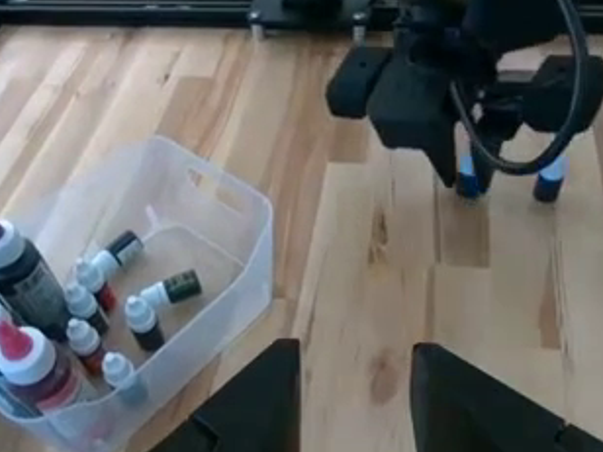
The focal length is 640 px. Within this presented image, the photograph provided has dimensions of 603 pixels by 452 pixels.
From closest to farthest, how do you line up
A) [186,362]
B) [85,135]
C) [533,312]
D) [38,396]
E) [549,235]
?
[38,396]
[186,362]
[533,312]
[549,235]
[85,135]

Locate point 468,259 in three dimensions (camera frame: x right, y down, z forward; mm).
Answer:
(125, 25, 473)

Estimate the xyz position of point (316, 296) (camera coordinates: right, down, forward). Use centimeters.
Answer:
(1.1, 5.2, 46.1)

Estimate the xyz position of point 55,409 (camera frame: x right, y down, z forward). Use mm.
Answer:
(-134, 100, 340)

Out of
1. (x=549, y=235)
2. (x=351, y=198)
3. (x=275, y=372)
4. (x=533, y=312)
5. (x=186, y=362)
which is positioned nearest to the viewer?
(x=275, y=372)

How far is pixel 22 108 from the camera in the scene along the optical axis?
2.126 feet

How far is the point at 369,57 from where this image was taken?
1.631 ft

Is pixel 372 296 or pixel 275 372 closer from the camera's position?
pixel 275 372

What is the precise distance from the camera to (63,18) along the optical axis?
2.437 ft

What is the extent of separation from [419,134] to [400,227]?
0.12 metres

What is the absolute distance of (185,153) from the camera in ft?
1.72

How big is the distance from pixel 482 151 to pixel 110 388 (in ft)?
0.95

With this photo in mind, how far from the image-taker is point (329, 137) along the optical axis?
1.897 feet

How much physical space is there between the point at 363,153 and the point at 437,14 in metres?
0.19

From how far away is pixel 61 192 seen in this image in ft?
1.81

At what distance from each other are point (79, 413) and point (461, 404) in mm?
314

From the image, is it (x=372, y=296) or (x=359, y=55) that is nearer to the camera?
(x=372, y=296)

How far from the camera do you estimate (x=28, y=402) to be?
33.6cm

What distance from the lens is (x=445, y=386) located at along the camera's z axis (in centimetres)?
8.7

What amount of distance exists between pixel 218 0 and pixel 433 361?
706 millimetres

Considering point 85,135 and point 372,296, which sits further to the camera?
point 85,135

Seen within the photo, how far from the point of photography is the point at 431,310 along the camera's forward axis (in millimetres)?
445
